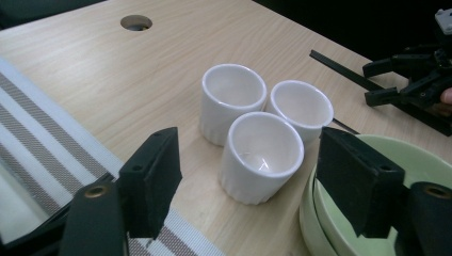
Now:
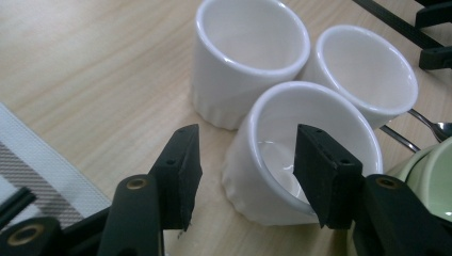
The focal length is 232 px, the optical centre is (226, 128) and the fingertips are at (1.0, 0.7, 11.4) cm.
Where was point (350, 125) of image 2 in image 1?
[287, 137]
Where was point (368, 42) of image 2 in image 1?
[302, 88]
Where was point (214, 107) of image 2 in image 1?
[213, 131]
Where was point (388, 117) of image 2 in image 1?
[313, 131]
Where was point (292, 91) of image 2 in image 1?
[252, 117]
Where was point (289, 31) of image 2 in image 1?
[254, 84]
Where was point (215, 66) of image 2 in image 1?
[211, 105]
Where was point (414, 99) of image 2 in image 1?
[330, 120]
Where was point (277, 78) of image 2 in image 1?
[245, 110]
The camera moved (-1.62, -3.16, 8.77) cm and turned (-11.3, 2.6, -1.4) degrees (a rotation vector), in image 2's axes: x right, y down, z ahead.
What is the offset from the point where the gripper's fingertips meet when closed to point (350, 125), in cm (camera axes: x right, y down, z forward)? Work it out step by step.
In image 1: (287, 137)
Lens distortion: small
Corrected for the turn = (287, 137) rotated by (11.3, -2.6, 1.4) degrees = (277, 92)
Disparity in x = 277 − 350 = -73 px
Pixels from centre = 277 − 226 = 51 px
Depth = (focal length × move right − pixels from centre × move ahead) ÷ disparity = (232 × (-1.62) − 51 × 8.77) ÷ (-73) = (-375.84 − 447.27) ÷ (-73) = -823.11 ÷ (-73) = 11.3 cm
Right of the camera = (x − centre x) × depth ÷ focal length = (350 − 226) × 11.3 ÷ 232 = 6.0 cm
Down from the camera = (y − centre y) × depth ÷ focal length = (125 − 128) × 11.3 ÷ 232 = -0.1 cm
Offset = (right, down, depth) − fingertips = (6.0, -0.1, 11.3) − (1.0, 0.7, 11.4) = (5.0, -0.8, -0.1) cm
Between the fingers? no
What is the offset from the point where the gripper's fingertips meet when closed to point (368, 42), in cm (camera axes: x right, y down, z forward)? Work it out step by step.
In image 1: (302, 88)
Lens distortion: small
Corrected for the turn = (302, 88) rotated by (11.3, -2.6, 1.4) degrees = (296, 41)
Disparity in x = 296 − 368 = -72 px
Pixels from centre = 296 − 226 = 70 px
Depth = (focal length × move right − pixels from centre × move ahead) ÷ disparity = (232 × (-1.62) − 70 × 8.77) ÷ (-72) = (-375.84 − 613.9) ÷ (-72) = -989.74 ÷ (-72) = 13.7 cm
Right of the camera = (x − centre x) × depth ÷ focal length = (368 − 226) × 13.7 ÷ 232 = 8.4 cm
Down from the camera = (y − centre y) × depth ÷ focal length = (42 − 128) × 13.7 ÷ 232 = -5.1 cm
Offset = (right, down, depth) − fingertips = (8.4, -5.1, 13.7) − (1.0, 0.7, 11.4) = (7.4, -5.8, 2.3) cm
Between the fingers? no
